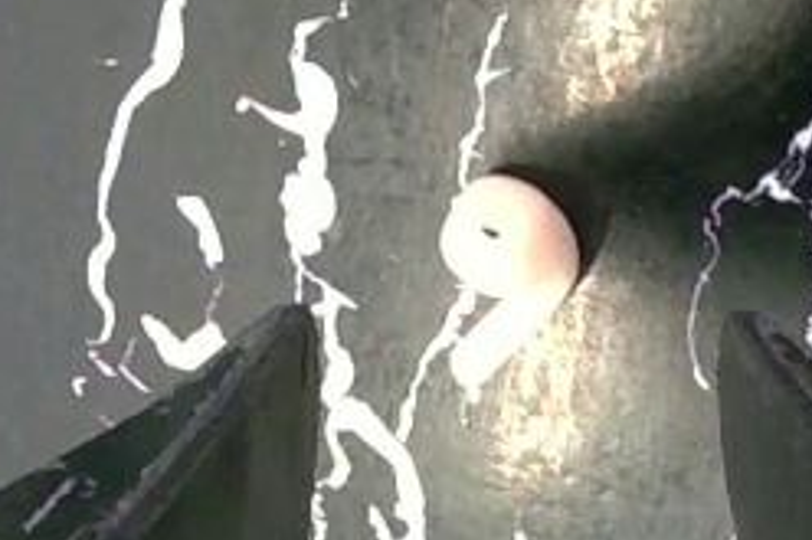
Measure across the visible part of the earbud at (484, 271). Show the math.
Real size ≈ 1.8 cm
Edges: (443, 230), (538, 325)
Apparent size = √((538 − 443)² + (325 − 230)²) = 134 px
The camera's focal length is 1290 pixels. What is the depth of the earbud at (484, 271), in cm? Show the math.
Depth = focal length × real size ÷ apparent size = 1290 × 1.8 ÷ 134 = 17.3 cm
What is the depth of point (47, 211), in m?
0.206
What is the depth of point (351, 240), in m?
0.185
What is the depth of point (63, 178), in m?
0.203
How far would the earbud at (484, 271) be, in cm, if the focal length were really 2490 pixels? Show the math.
Depth = focal length × real size ÷ apparent size = 2490 × 1.8 ÷ 134 = 33.4 cm
